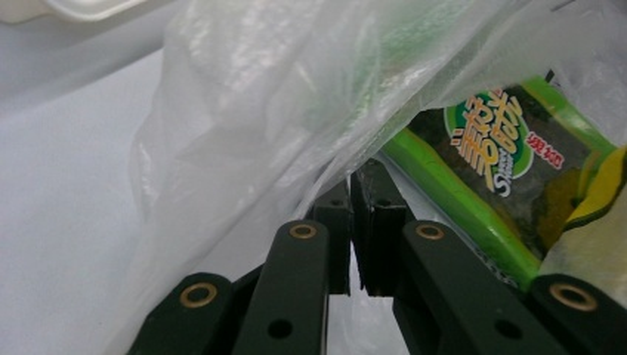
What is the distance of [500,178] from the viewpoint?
0.502ft

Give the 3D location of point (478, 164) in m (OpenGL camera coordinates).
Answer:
(0.079, 0.006, -0.153)

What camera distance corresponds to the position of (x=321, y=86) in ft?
0.448

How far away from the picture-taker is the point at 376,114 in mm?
120

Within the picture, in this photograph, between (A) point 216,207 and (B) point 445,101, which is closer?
(A) point 216,207

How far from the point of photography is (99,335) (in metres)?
0.099

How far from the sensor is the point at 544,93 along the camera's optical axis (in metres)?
0.180

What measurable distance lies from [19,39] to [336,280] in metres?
0.152

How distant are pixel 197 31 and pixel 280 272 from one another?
0.115 m

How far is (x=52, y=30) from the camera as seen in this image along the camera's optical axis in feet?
0.427

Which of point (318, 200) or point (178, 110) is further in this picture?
point (178, 110)

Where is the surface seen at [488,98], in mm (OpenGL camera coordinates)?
(92, 42, -168)

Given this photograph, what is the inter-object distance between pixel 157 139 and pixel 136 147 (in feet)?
0.034

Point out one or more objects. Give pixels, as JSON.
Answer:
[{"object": "film pinched there", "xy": [337, 161]}]

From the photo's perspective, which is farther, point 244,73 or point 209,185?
point 244,73

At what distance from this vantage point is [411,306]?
0.070 m

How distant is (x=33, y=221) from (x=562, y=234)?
212 mm

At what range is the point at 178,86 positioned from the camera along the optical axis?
12.4 centimetres
